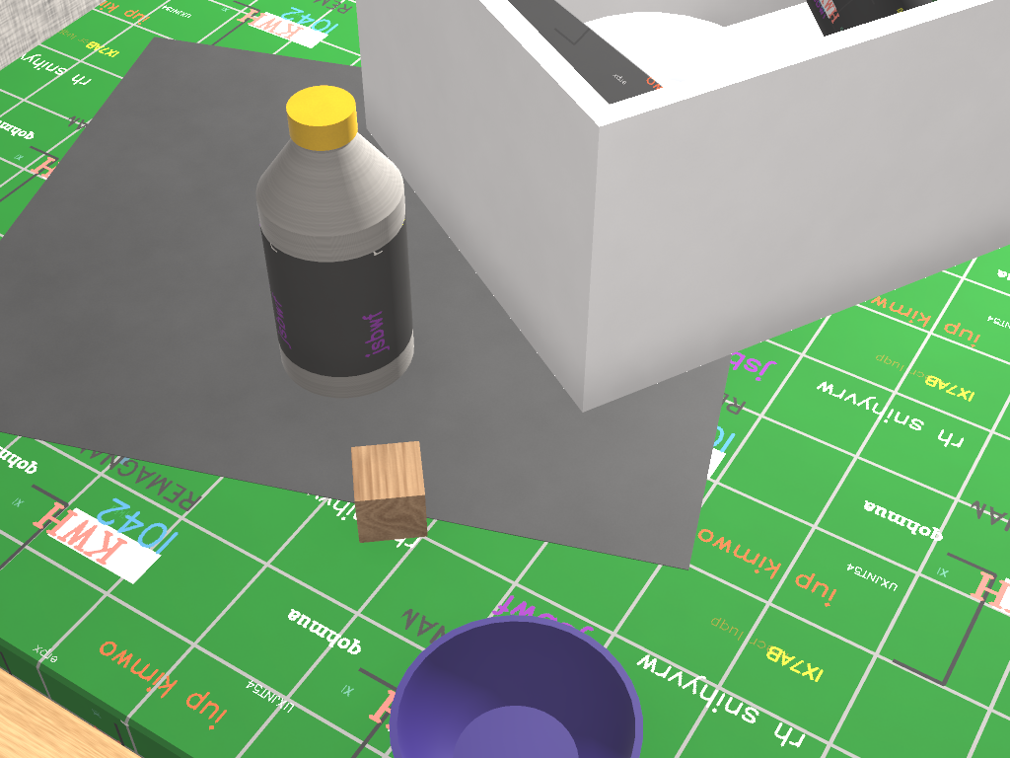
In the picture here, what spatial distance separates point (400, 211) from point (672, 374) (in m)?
0.162

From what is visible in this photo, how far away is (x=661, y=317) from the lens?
681 mm

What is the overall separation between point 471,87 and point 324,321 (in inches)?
5.22

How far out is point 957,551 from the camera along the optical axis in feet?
2.113

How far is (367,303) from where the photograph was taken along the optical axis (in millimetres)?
667

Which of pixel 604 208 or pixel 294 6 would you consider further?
pixel 294 6

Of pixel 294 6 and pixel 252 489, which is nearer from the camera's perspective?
pixel 252 489

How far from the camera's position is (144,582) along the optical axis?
632 millimetres

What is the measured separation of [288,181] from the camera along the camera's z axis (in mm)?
633

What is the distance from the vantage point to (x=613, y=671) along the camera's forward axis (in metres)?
0.563

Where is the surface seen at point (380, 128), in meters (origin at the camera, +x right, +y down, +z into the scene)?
(-0.073, -0.145, 0.837)

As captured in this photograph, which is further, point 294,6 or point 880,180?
point 294,6

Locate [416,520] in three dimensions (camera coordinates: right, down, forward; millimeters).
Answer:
(-39, 63, 640)

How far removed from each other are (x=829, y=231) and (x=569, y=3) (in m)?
0.249

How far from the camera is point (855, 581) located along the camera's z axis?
0.632 metres

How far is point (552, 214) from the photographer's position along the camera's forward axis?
2.138 feet

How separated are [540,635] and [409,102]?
0.326 m

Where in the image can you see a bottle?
[336,251]
